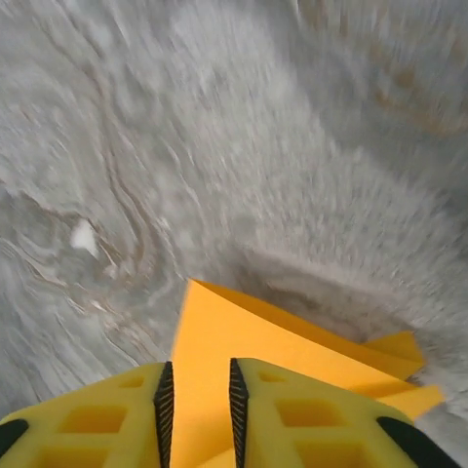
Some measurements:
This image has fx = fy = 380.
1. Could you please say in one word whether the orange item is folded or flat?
Folded
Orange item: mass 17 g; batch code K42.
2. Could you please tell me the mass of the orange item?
17 g
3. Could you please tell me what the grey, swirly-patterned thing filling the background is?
A marbled stone-look surface
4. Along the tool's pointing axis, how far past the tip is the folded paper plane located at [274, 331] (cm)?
2.9 centimetres.
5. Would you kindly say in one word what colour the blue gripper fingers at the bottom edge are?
Yellow
